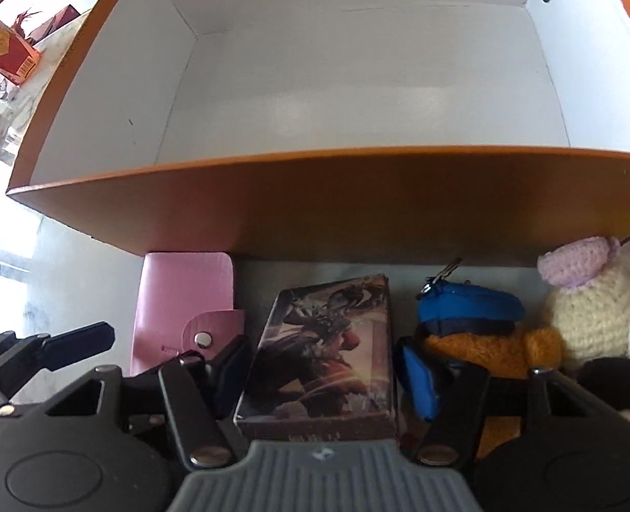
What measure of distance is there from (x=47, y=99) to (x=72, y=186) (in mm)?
92

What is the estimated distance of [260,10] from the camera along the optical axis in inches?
10.84

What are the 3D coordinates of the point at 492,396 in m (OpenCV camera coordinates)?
(0.042, 0.034, 0.081)

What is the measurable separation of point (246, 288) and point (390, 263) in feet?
0.28

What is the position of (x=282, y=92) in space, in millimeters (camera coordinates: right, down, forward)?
(-23, -116, 258)

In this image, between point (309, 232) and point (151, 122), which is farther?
point (151, 122)

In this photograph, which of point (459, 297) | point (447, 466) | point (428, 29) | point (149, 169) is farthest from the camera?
point (428, 29)

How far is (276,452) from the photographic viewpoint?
57 millimetres

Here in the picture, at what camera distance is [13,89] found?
42.8 centimetres

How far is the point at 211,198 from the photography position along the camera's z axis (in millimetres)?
137

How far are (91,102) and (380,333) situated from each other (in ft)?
0.73

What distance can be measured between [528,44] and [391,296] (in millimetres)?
208

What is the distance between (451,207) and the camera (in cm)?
12.4

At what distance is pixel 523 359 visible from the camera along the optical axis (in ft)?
0.43

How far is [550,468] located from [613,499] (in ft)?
0.04

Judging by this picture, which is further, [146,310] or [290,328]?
[146,310]

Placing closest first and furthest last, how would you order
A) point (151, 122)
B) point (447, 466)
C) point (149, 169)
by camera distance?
point (447, 466) < point (149, 169) < point (151, 122)

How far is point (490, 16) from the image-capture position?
230mm

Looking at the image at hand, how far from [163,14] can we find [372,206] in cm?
26.4

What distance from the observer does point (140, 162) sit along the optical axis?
0.851 feet

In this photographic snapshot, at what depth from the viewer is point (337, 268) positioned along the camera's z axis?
0.21m

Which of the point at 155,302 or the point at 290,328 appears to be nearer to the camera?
the point at 290,328

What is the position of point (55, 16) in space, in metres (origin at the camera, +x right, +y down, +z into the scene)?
(-0.672, -0.610, 0.678)
